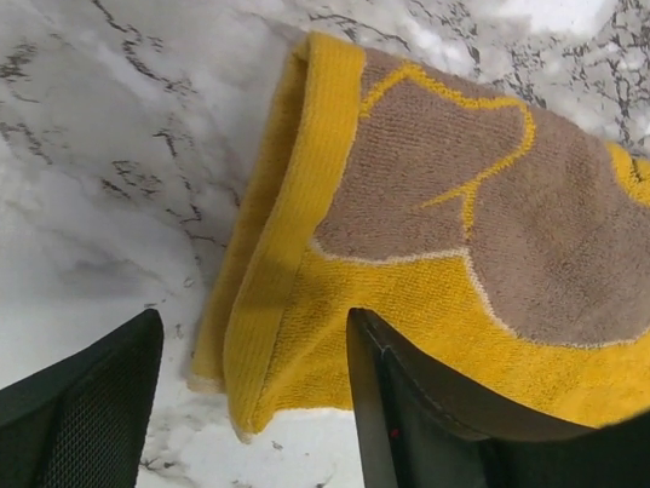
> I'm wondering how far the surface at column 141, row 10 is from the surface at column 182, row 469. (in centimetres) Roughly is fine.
15cm
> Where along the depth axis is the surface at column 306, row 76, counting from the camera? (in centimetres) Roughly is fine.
14cm
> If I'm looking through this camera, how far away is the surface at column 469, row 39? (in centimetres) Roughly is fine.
16cm
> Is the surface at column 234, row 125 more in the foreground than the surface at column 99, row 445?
no
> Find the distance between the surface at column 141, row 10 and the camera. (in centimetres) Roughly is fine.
13cm
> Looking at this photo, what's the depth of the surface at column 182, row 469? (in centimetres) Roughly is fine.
19cm
